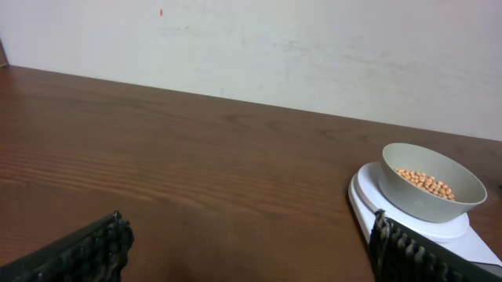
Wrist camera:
**Give the straight-line distance between the bowl at 410,157 and the tool tip.
(a) 352 mm
(b) 171 mm**
a

**Give the straight-line distance between the scale at 453,234 and the tool tip.
(a) 322 mm
(b) 225 mm**
a

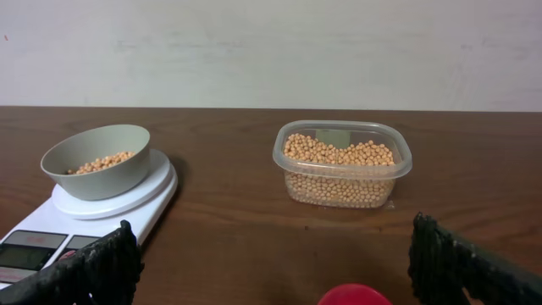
**Give the straight-line distance between the scale at 70,221 and the tool tip.
(a) 321 mm
(b) 74 mm
(c) 154 mm**
a

**Give the straight-line distance between the bowl at 104,141 and the tool tip.
(a) 364 mm
(b) 657 mm
(c) 202 mm
(d) 112 mm**
a

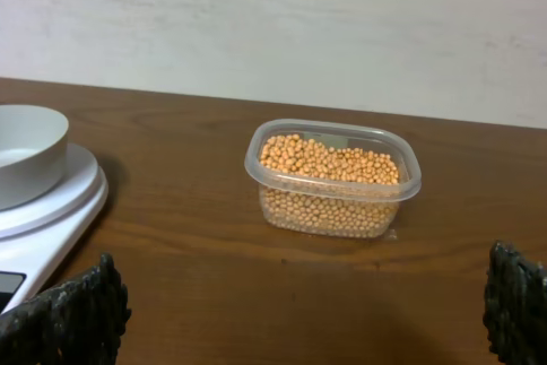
**Give the straight-line distance between the white scale at 3,248 and the tool tip.
(a) 476 mm
(b) 107 mm
(c) 176 mm
(d) 289 mm**
d

**Give the straight-line distance between the bowl at 1,142 and the tool tip.
(a) 376 mm
(b) 195 mm**
a

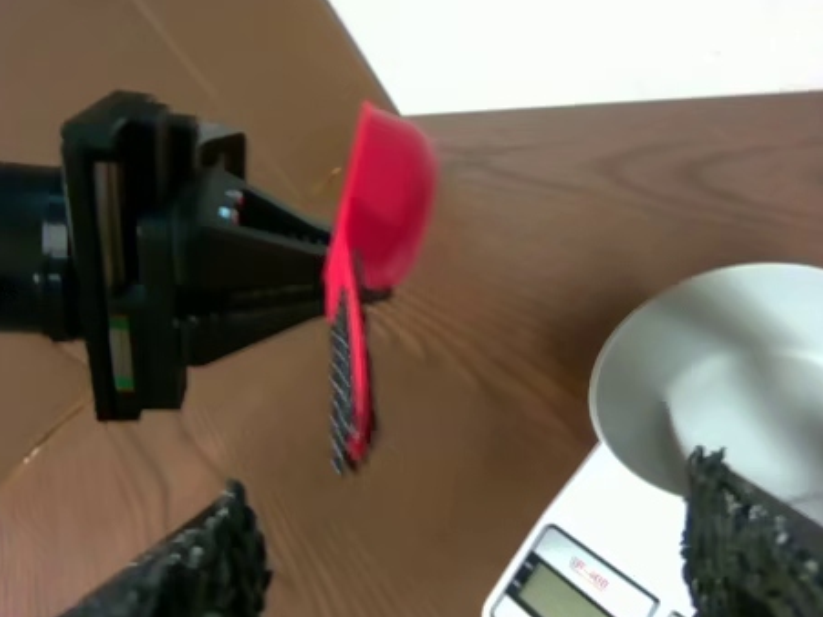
**Give the straight-line distance between the white scale at 590,594 and the tool tip.
(a) 351 mm
(b) 605 mm
(c) 203 mm
(d) 118 mm**
c

**Give the straight-line distance between the red plastic measuring scoop at 387,201 and the tool tip.
(a) 112 mm
(b) 230 mm**
a

